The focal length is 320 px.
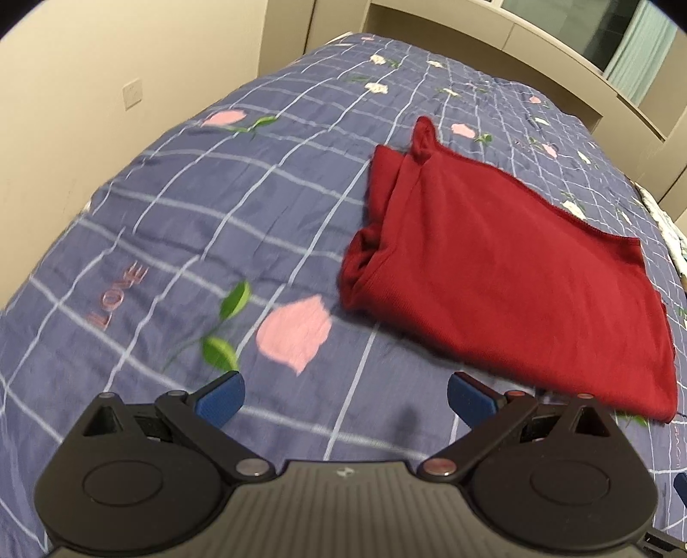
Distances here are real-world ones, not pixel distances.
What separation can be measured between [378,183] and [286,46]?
1669 mm

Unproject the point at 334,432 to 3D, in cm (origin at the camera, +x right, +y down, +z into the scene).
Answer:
(-0.6, 7.0, 15.4)

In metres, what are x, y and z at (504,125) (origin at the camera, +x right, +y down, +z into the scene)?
(0.332, -0.359, 0.537)

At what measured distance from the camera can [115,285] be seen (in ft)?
0.559

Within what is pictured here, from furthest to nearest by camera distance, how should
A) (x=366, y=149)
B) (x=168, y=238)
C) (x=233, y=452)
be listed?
(x=366, y=149) → (x=168, y=238) → (x=233, y=452)

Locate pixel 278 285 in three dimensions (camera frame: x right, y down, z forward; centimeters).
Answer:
(-4.3, -0.7, 20.0)

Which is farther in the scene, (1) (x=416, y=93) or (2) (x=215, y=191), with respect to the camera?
(1) (x=416, y=93)

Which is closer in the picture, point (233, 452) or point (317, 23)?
point (233, 452)

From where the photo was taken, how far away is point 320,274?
0.211 m

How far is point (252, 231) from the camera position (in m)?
0.219

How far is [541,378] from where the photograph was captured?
19.4 centimetres

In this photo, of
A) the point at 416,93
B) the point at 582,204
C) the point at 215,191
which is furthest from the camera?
the point at 416,93

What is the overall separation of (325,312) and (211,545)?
16.1 cm

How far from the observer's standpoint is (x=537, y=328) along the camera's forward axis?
215 millimetres

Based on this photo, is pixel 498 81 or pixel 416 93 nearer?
pixel 416 93

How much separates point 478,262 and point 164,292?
0.224 m

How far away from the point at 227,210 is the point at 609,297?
1.272 feet

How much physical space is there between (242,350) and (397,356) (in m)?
0.090

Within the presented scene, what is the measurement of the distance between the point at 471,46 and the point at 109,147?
66.90 inches

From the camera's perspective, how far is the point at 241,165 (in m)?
0.252

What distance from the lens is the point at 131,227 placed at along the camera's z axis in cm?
19.7

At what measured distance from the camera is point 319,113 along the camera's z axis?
1.143 ft

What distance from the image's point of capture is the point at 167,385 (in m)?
0.151
